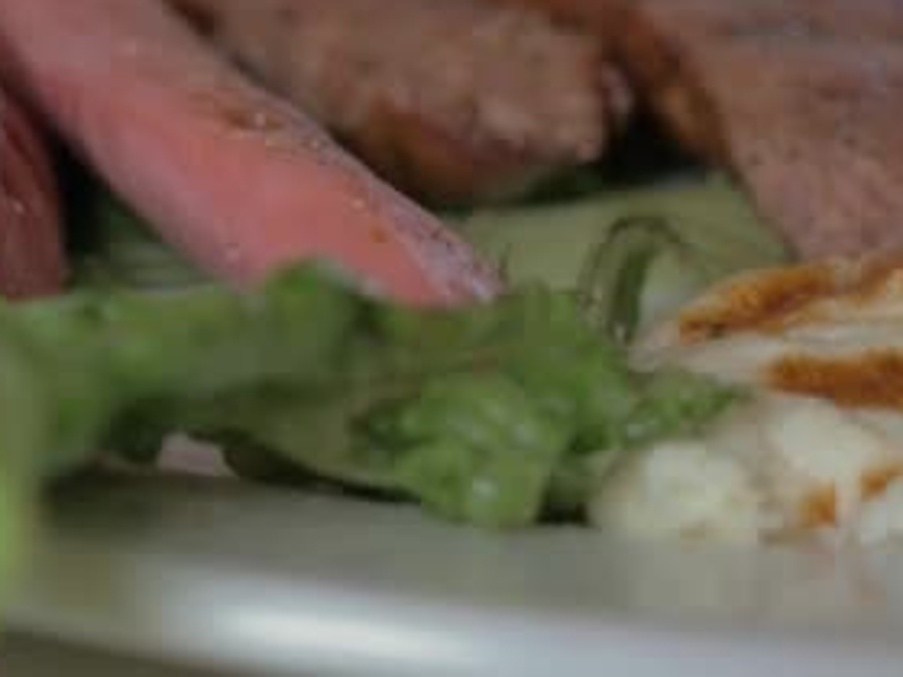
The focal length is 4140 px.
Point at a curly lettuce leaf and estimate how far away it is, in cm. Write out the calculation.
Pixel: (464, 406)
Opposite edges: (186, 413), (723, 406)
Apparent size = √((723 - 186)² + (413 - 406)²) = 537 px
True size ≈ 5.0 cm
Distance = focal length · true size / apparent size = 4140 · 5.0 / 537 = 38.5 cm
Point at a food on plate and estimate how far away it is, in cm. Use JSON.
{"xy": [318, 1], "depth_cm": 51.8}
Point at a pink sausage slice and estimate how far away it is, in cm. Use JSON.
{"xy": [173, 105], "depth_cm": 44.6}
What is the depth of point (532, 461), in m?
0.383
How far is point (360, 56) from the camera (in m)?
0.500
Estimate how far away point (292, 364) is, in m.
0.373
